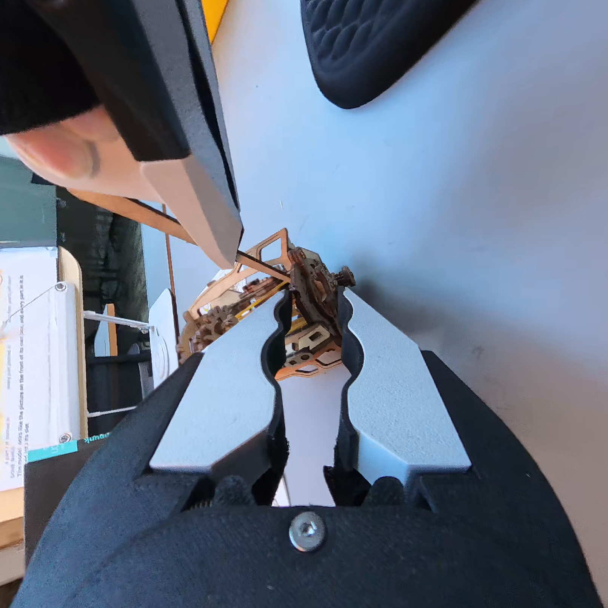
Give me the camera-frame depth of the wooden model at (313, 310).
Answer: Approximately 0.141 meters
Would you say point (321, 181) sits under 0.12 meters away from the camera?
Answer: No
